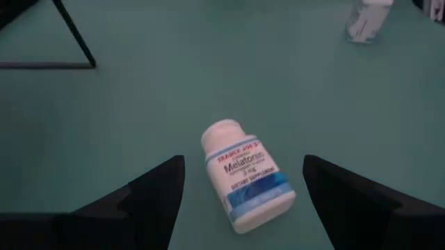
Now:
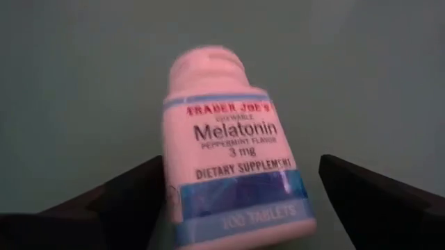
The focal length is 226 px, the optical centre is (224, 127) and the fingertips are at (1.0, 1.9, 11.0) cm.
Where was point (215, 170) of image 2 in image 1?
[239, 183]
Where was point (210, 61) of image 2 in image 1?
[221, 129]
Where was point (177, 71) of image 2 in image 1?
[206, 139]
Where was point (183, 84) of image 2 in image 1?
[211, 146]
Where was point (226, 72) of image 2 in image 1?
[231, 132]
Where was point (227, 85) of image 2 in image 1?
[233, 139]
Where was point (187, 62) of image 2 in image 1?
[209, 134]
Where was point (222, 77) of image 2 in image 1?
[230, 136]
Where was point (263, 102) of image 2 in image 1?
[253, 142]
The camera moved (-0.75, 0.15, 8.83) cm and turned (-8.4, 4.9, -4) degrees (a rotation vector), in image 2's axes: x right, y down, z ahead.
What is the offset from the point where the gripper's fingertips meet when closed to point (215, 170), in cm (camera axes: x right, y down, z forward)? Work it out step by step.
Match in image 1: (239, 183)
Lens distortion: small
Corrected for the turn = (239, 183) rotated by (8.4, -4.9, 4) degrees = (217, 149)
Parallax in y = 149 - 170 = -21 px
Pixels from centre = 149 - 127 = 22 px
Depth = (focal length · move down - pixels from centre · move ahead) / parallax = (226 · 0.15 - 22 · 8.83) / (-21) = (33.9 - 194.26) / (-21) = -160.36 / (-21) = 7.6 cm
Right of the camera = (x - centre x) · depth / focal length = (215 - 224) · 7.6 / 226 = -0.3 cm
Down from the camera = (y - centre y) · depth / focal length = (170 - 127) · 7.6 / 226 = 1.4 cm
From the fingertips = (right, down, depth) - fingertips = (-0.3, 1.4, 7.6) - (1.0, 1.9, 11.0) = (-1.3, -0.5, -3.4) cm
Between the fingers? maybe
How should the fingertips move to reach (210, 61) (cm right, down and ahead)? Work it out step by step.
Match in image 1: (221, 129)
Lens distortion: small
Corrected for the turn = (221, 129) rotated by (8.4, -4.9, 4) degrees = (202, 95)
Parallax in y = 95 - 61 = 34 px
Pixels from centre = 95 - 127 = -32 px
Depth = (focal length · move down - pixels from centre · move ahead) / parallax = (226 · 0.15 - (-32) · 8.83) / 34 = (33.9 - (-282.56)) / 34 = 316.46 / 34 = 9.3 cm
Right of the camera = (x - centre x) · depth / focal length = (210 - 224) · 9.3 / 226 = -0.6 cm
Down from the camera = (y - centre y) · depth / focal length = (61 - 127) · 9.3 / 226 = -2.7 cm
From the fingertips = (right, down, depth) - fingertips = (-0.6, -2.7, 9.3) - (1.0, 1.9, 11.0) = (-1.6, -4.6, -1.7) cm
Between the fingers? no
